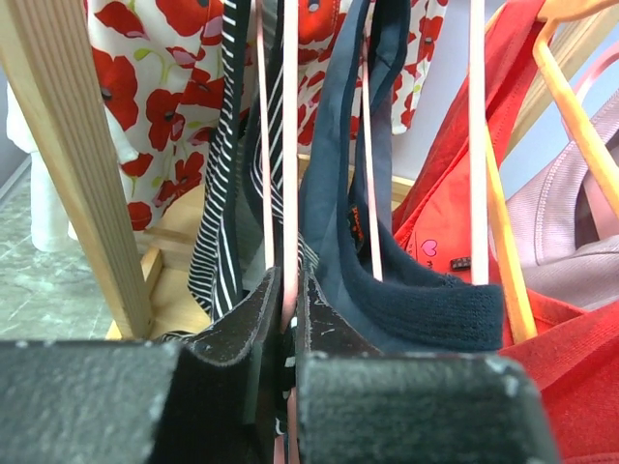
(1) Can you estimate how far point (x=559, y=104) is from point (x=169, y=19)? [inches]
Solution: 9.1
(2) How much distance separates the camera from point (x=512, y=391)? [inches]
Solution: 1.3
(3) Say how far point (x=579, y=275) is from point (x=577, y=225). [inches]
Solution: 3.2
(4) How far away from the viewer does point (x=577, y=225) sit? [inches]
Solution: 9.7
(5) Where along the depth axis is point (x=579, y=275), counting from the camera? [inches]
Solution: 7.2
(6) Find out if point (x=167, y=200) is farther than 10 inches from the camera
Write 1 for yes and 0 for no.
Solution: 1
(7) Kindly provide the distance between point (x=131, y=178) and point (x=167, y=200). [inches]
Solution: 2.6
